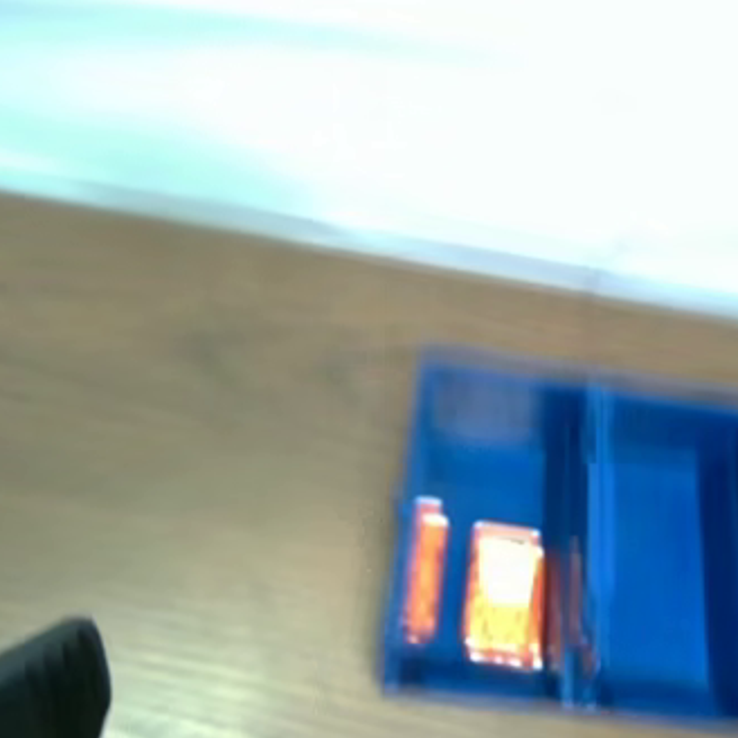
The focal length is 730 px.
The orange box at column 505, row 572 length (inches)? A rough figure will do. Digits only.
3
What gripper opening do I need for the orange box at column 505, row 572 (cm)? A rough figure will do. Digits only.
4
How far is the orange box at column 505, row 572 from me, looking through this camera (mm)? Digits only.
397
